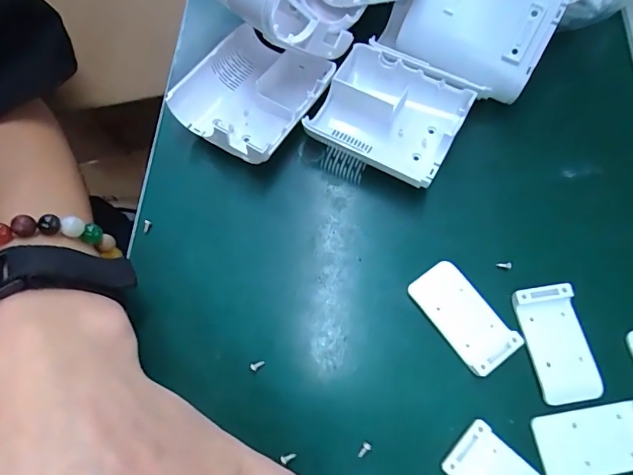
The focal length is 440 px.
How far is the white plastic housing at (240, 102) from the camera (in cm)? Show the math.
Edges: (310, 55), (228, 153)
Physical size ≈ 7.6 cm
Size in the image = √((310 - 228)² + (153 - 55)²) = 128 px
Distance from the camera = focal length × physical size / size in the image = 440 × 7.6 / 128 = 26.1 cm
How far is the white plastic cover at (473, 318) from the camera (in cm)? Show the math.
Edges: (425, 272), (503, 362)
Physical size ≈ 6.0 cm
Size in the image = √((503 - 425)² + (362 - 272)²) = 119 px
Distance from the camera = focal length × physical size / size in the image = 440 × 6.0 / 119 = 22.2 cm
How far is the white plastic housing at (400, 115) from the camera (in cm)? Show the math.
Edges: (331, 81), (453, 141)
Physical size ≈ 8.0 cm
Size in the image = √((453 - 331)² + (141 - 81)²) = 136 px
Distance from the camera = focal length × physical size / size in the image = 440 × 8.0 / 136 = 25.9 cm
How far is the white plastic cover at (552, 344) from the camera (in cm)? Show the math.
Edges: (540, 286), (578, 402)
Physical size ≈ 6.0 cm
Size in the image = √((578 - 540)² + (402 - 286)²) = 122 px
Distance from the camera = focal length × physical size / size in the image = 440 × 6.0 / 122 = 21.6 cm
